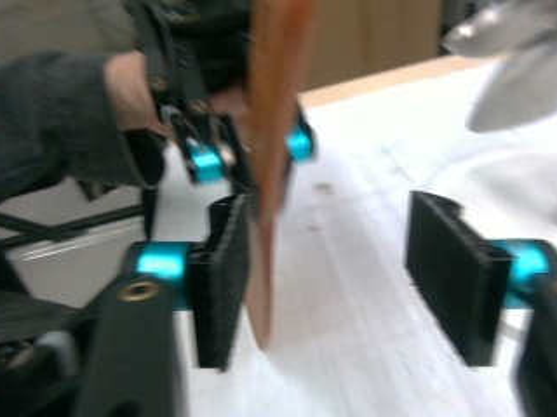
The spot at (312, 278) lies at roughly 286 mm from the camera.
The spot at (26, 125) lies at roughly 296 mm from the camera.
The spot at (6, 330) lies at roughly 327 mm from the camera.
